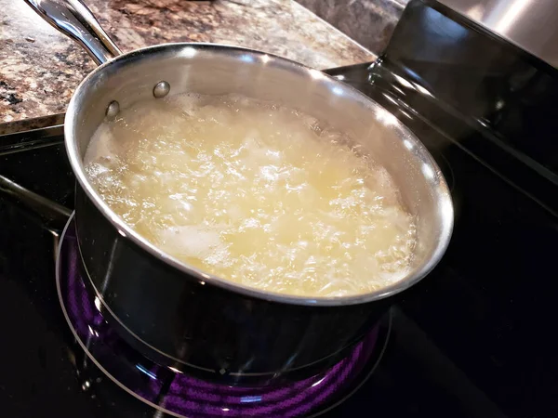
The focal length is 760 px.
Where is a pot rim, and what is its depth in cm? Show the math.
Location: (223, 282)
Edge pixels: (64, 126), (446, 246)
Size in pixels = sqrt((446 - 64)^2 + (246 - 126)^2) = 400 px
Real size ≈ 20.0 cm
Depth = focal length * real size / size in pixels = 760 * 20.0 / 400 = 38.0 cm
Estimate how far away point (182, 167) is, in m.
0.48
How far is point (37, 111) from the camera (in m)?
0.50
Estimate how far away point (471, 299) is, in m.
0.50
